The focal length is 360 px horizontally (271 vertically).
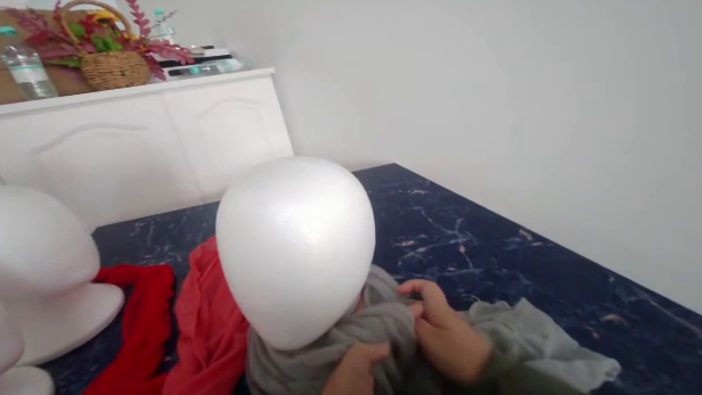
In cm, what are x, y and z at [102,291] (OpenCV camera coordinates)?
(-38.1, 18.7, 57.4)

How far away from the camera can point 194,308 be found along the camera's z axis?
1.709 ft

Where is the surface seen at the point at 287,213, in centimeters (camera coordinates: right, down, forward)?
(-5.9, 1.8, 33.8)

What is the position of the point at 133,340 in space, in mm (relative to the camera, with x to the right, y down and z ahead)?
(-279, 235, 498)

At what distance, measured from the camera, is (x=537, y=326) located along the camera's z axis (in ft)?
1.382

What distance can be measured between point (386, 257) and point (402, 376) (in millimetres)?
278

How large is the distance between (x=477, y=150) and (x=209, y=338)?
1.631 m

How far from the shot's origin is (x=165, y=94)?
0.918 meters

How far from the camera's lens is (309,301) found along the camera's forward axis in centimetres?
34.7

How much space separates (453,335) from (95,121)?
3.129 ft

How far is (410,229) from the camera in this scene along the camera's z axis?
2.284ft

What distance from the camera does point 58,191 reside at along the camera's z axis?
83.9 cm

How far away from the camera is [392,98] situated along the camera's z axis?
5.615 feet

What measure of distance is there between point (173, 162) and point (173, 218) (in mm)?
260

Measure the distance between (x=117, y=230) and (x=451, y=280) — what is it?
0.785 m

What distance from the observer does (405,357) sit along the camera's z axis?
1.179 feet

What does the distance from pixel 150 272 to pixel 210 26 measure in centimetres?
145.6

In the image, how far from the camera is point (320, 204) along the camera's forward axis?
0.347 meters
